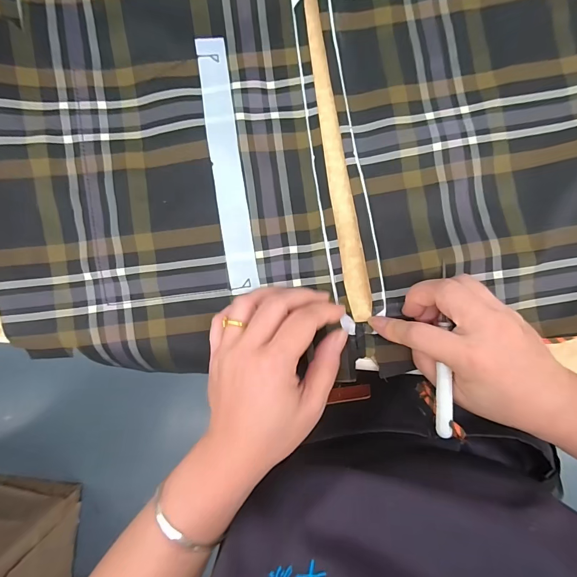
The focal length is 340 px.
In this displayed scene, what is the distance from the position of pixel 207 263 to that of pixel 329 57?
0.197 meters

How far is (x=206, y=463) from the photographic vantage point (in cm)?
22.9

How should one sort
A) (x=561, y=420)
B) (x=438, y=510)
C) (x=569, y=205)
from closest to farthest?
1. (x=438, y=510)
2. (x=561, y=420)
3. (x=569, y=205)

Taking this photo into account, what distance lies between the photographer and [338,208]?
281 millimetres

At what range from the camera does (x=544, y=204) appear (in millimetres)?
273

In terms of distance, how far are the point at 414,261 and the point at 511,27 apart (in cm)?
21.2

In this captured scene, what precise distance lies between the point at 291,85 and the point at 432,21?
12.7 centimetres

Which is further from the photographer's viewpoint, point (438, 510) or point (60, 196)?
point (60, 196)

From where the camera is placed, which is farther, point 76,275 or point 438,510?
point 76,275

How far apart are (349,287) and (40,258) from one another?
25.0cm

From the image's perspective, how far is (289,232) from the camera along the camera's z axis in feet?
0.914

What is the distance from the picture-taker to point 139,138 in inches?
11.07

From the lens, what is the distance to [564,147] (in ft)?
0.896

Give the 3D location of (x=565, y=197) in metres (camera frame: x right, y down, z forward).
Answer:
(0.221, -0.073, 0.273)

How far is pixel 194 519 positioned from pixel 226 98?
1.016 ft

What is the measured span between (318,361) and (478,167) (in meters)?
0.202

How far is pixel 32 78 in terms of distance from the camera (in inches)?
10.52

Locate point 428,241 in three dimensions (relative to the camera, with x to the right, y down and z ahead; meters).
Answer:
(0.112, -0.038, 0.274)

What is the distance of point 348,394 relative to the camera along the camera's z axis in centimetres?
34.4

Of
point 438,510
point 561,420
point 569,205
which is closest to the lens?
point 438,510

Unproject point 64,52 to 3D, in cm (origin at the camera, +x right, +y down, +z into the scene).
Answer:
(-18.0, -19.0, 27.4)

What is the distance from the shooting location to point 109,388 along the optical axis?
133.0cm
